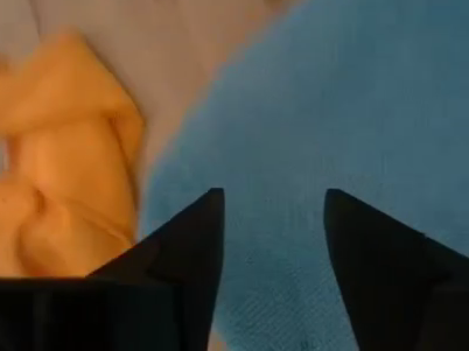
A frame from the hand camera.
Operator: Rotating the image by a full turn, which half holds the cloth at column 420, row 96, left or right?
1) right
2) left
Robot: 1
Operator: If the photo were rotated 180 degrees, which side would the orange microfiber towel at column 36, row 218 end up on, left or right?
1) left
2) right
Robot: 2
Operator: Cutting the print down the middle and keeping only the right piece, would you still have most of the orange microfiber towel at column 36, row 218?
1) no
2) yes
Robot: 1
